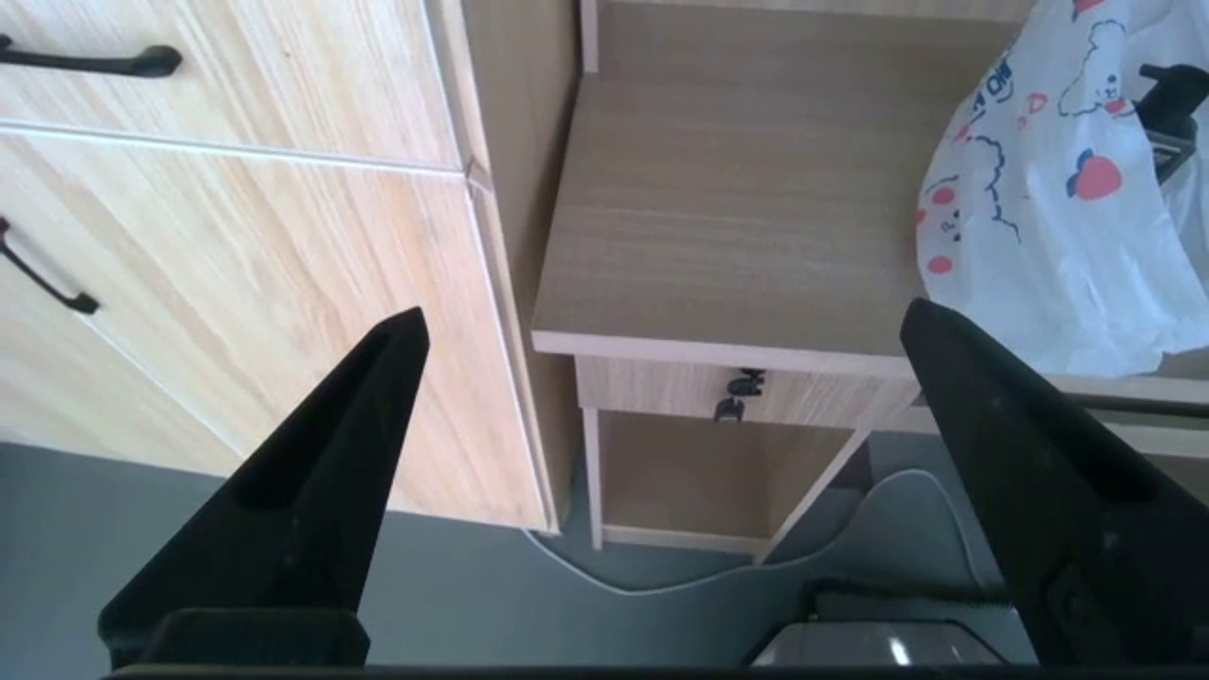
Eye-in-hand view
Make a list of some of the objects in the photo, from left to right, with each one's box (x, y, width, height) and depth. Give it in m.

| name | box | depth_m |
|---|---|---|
| black plastic object | [0, 34, 183, 43] | 0.354 |
| light wooden cabinet | [0, 0, 580, 531] | 0.424 |
| black plastic object | [98, 308, 331, 363] | 0.076 |
| light wooden cabinet | [533, 0, 676, 561] | 0.504 |
| black plastic object | [714, 397, 32, 26] | 0.524 |
| black plastic object | [727, 368, 38, 29] | 0.498 |
| black plastic object | [901, 300, 308, 367] | 0.078 |
| white plastic bag | [916, 0, 293, 376] | 0.398 |
| black plastic object | [1135, 64, 74, 119] | 0.446 |

